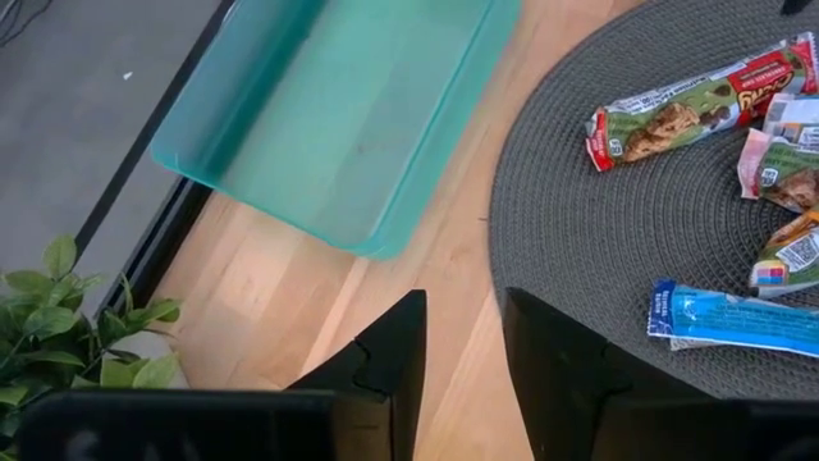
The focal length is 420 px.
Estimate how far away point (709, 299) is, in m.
0.21
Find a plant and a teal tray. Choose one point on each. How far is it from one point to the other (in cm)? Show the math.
Plant: pixel (60, 354), depth ≈ 21.1 cm
Teal tray: pixel (316, 119), depth ≈ 34.0 cm
Gap across the image ≈ 18.7 cm
Depth gap = 34.0 - 21.1 = 12.9 cm
Distance = sqrt(gap across the image^2 + depth gap^2) = sqrt(18.7^2 + 12.9^2) = 22.7 cm
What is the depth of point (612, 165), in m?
0.27
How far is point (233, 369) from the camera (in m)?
0.29
